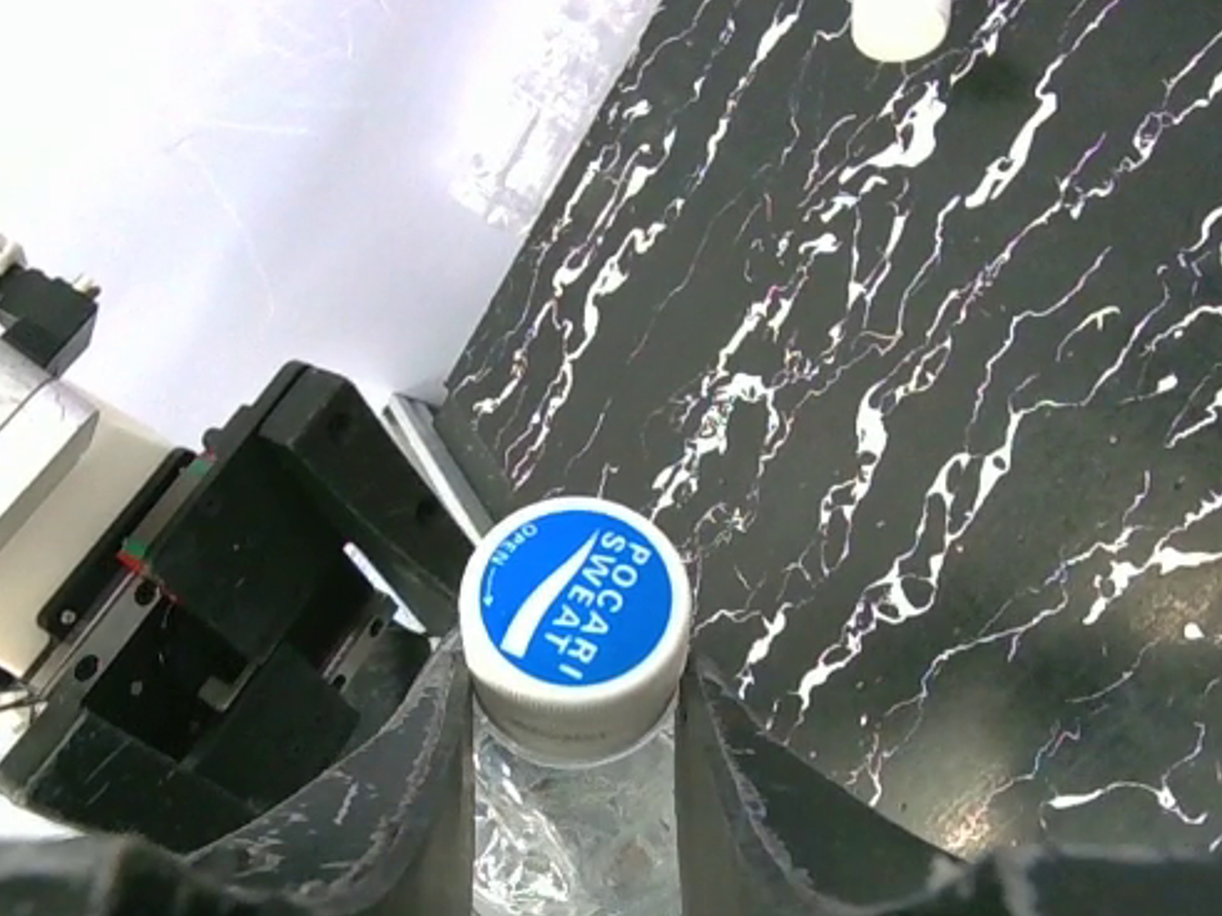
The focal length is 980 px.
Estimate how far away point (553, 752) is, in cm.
13.9
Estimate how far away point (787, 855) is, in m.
0.075
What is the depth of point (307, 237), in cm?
64.4
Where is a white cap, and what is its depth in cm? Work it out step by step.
Pixel: (573, 588)
Edge pixels: (576, 499), (576, 762)
Apparent size = 762 - 499 = 263 px
Actual size: about 3.8 cm
Depth = focal length * actual size / apparent size = 980 * 3.8 / 263 = 14.2 cm
